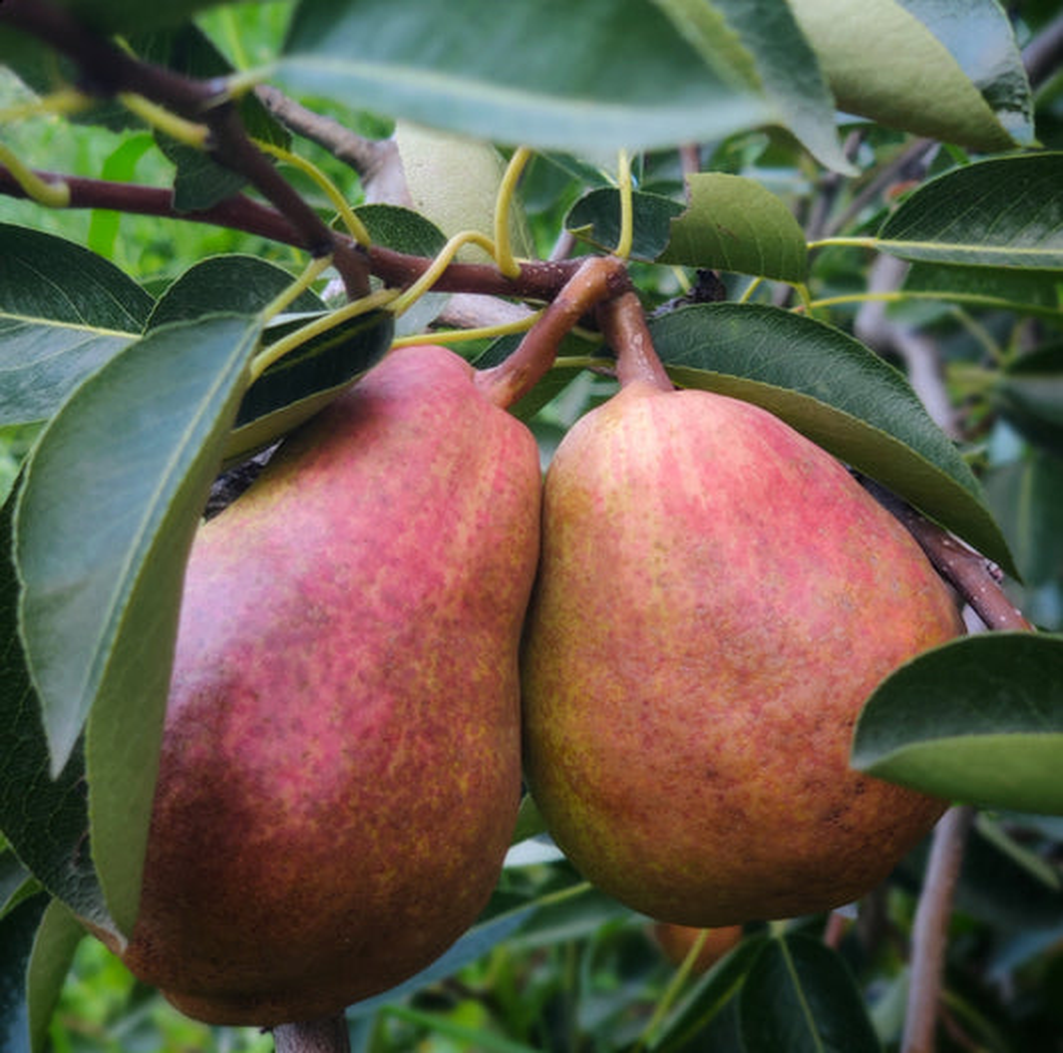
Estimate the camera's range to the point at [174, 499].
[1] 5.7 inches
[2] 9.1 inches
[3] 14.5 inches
2
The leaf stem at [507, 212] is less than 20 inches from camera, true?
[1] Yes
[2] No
1
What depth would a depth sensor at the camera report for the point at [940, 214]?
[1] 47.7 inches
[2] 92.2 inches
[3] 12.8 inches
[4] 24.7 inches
3
